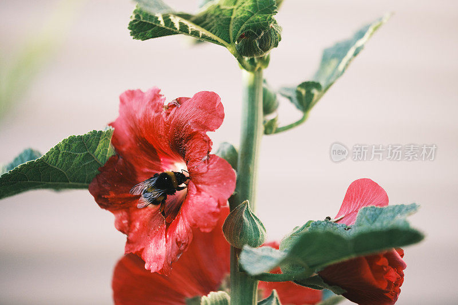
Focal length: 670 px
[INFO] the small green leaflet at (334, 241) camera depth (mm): 193
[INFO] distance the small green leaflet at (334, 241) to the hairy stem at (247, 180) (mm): 67
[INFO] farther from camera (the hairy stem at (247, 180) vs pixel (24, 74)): pixel (24, 74)
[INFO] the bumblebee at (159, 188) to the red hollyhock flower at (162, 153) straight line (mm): 13
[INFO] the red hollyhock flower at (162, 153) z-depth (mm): 250
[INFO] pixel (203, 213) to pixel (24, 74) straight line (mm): 172
